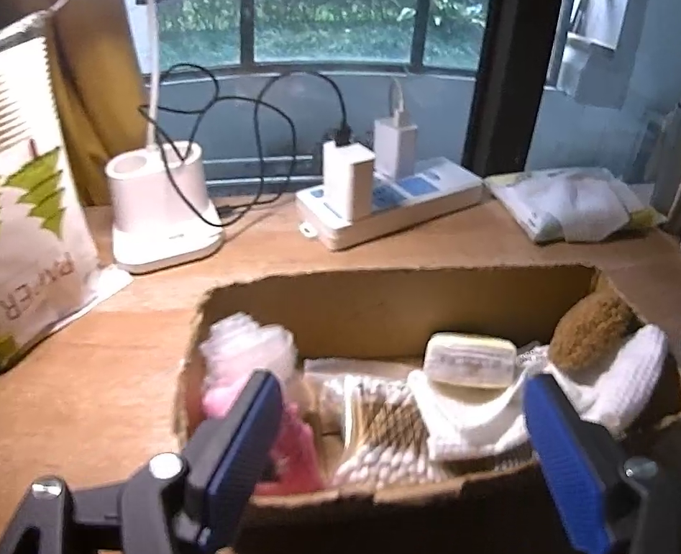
Q1. How far does the spot at (x=657, y=181) sit from the spot at (x=382, y=73)? I need it in cm.
A1. 38.2

Q2. What's the distance from my viewpoint to the spot at (x=651, y=529)? I need it in cm.
A2. 5.0

Q3. Can you see whether the spot at (x=444, y=188) or the spot at (x=382, y=73) is farther from the camera?
A3. spot at (x=382, y=73)

Q4. What's the depth to the spot at (x=266, y=248)? I need it in cm.
A4. 39.1

Q5. What's the distance from my viewpoint to the spot at (x=237, y=250)? I need it in cm.
A5. 38.9

Q6. The spot at (x=281, y=6) — depth? I need it in cm.
A6. 46.0

